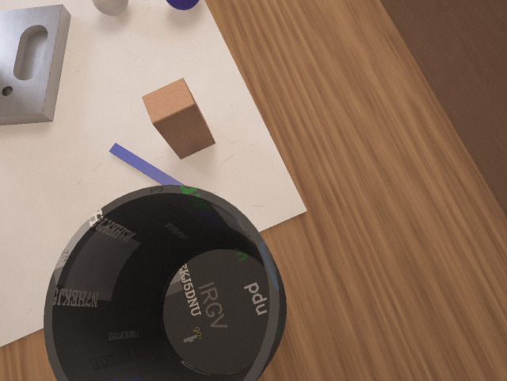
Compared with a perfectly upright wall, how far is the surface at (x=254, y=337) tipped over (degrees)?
90

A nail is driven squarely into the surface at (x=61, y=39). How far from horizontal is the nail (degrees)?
0

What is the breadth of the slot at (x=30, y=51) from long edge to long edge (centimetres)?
3

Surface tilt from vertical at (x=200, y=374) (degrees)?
6

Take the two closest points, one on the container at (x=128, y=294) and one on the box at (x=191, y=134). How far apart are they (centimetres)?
9

